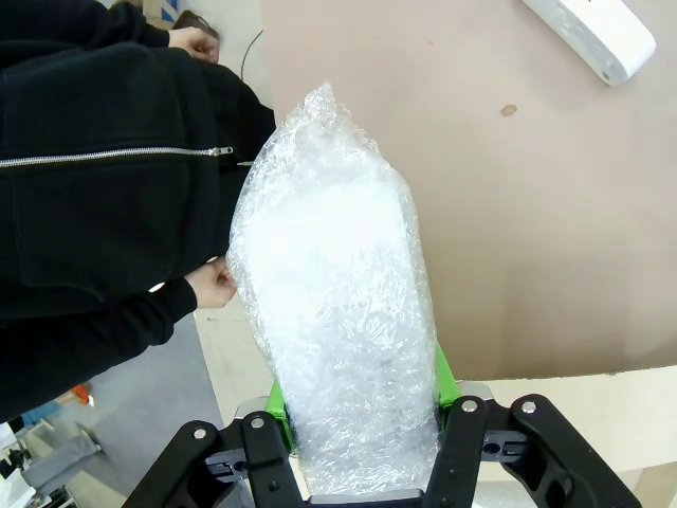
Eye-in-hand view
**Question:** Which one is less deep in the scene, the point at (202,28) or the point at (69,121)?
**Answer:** The point at (69,121) is nearer the lens.

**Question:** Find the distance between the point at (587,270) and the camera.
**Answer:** Looks like 0.323 m.

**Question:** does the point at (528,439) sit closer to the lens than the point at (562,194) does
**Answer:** yes

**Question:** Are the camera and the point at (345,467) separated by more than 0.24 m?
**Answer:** no

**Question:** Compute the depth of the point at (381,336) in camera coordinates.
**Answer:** Roughly 0.105 m from the viewpoint.

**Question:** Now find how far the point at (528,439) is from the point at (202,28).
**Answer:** About 1.752 m, straight-line.

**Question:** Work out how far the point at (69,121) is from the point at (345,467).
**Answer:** Roughly 0.359 m in a straight line.

